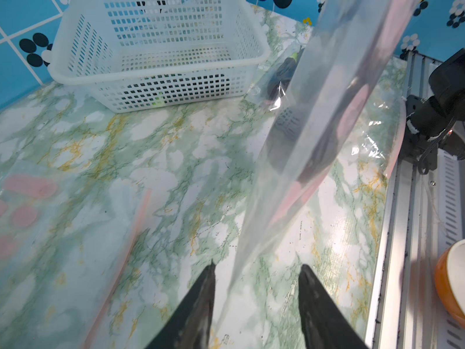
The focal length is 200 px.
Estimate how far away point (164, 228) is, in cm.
30.3
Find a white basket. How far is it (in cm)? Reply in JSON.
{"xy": [154, 54], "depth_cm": 49.7}
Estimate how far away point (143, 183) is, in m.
0.336
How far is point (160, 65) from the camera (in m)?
0.479
